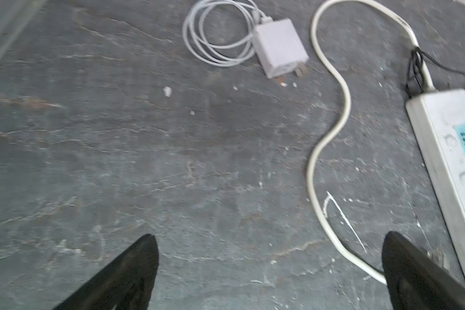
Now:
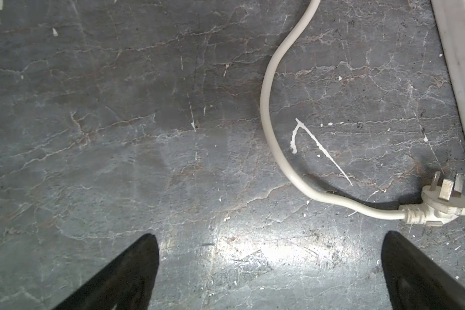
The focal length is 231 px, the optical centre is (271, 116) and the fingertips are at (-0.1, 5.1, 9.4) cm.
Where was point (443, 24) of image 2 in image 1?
[422, 144]
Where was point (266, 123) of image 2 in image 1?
[311, 190]
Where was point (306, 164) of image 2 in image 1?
[333, 228]
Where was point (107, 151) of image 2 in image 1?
[203, 192]
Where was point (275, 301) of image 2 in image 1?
out of view
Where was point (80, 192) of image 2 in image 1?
[178, 219]
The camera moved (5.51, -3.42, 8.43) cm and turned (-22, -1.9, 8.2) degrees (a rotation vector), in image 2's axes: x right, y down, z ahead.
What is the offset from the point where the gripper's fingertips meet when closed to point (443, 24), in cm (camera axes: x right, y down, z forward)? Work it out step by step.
In image 1: (422, 144)
Lens distortion: small
With the camera's turn undone = (422, 144) rotated by (22, 1.9, -8.2) degrees = (437, 29)
Parallax in x = 437 − 443 = -6 px, too small to triangulate
Depth by eye ≈ 19.0 cm
Right of the camera ≈ 14.2 cm
Down from the camera ≈ -7.0 cm
Offset = (right, down, depth) − fingertips = (14.2, -7.0, 19.0) − (-0.1, 5.1, 9.4) = (14.3, -12.1, 9.6) cm
Between the fingers? no
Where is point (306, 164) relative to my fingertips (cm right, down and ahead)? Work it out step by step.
In image 1: (333, 228)
Lens distortion: small, but non-square pixels can throw off triangulation
Depth by eye ≈ 18.0 cm
Right of the camera ≈ 2.7 cm
Down from the camera ≈ 3.5 cm
Offset = (right, down, depth) − fingertips = (2.7, 3.5, 18.0) − (-0.1, 5.1, 9.4) = (2.8, -1.6, 8.6) cm
Between the fingers? no
